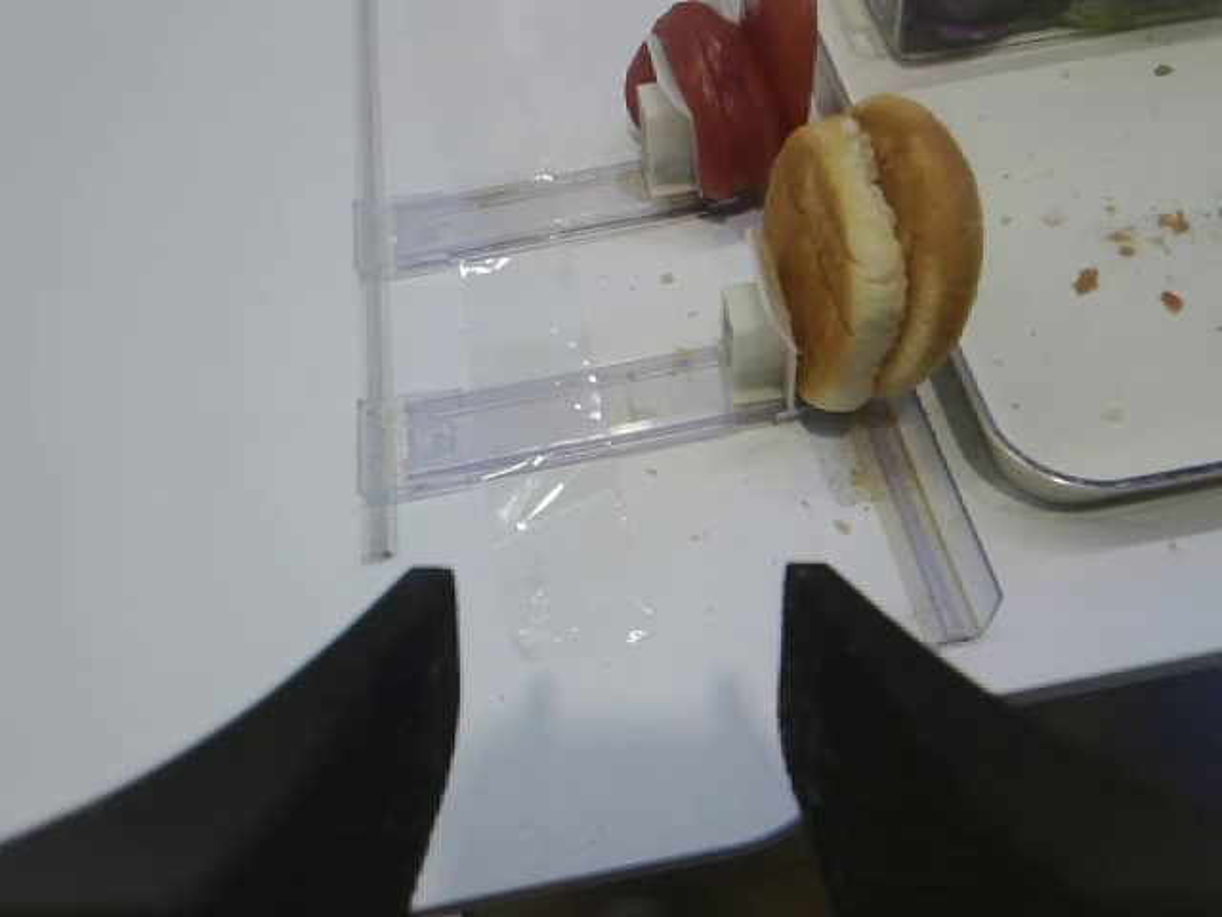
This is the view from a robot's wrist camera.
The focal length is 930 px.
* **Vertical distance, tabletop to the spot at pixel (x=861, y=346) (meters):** 0.058
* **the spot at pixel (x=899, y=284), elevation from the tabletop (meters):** 0.075
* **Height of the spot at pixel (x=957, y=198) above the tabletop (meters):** 0.093
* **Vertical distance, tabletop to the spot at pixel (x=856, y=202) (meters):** 0.085
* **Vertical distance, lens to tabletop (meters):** 0.274
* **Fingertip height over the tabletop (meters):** 0.158
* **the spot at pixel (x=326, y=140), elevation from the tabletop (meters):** 0.000
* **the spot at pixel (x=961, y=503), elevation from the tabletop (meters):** 0.000
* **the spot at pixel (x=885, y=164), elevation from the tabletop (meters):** 0.086
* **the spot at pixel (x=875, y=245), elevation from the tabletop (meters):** 0.082
